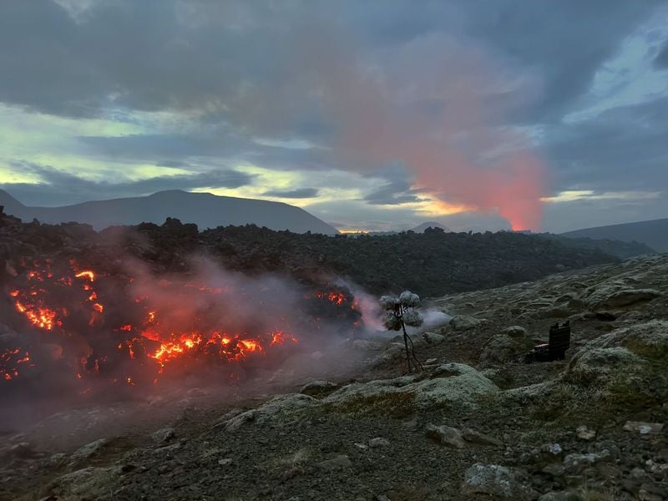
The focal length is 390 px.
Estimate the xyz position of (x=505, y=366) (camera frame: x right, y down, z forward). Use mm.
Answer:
(7681, 5214, 17438)

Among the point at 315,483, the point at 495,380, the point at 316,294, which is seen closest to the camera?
the point at 315,483

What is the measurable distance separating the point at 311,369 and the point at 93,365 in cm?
1719

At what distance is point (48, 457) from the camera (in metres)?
19.4

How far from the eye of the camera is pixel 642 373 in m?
9.99

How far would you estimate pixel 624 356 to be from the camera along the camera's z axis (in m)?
10.7

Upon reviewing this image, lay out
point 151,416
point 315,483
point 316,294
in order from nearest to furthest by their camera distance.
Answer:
1. point 315,483
2. point 151,416
3. point 316,294

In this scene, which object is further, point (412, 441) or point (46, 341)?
point (46, 341)

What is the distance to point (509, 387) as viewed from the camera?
14125mm

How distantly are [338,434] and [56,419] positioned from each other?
22.5 meters

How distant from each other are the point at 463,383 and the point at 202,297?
98.8 ft

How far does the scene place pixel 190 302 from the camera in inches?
1457

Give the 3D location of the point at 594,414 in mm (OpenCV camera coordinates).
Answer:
(6239, 3935, 9344)

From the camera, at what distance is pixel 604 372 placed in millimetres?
10367

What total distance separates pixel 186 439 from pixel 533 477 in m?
13.6

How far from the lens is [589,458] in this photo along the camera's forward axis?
7699 mm

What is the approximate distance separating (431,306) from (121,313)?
44198 millimetres

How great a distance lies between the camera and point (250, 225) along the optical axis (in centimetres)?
7131

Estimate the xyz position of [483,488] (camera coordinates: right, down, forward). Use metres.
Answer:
(2.93, 4.68, 7.65)

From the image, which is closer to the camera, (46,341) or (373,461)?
(373,461)

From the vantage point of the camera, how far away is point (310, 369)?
31375 mm

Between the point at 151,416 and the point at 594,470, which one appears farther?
the point at 151,416

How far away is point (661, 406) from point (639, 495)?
3.47 m
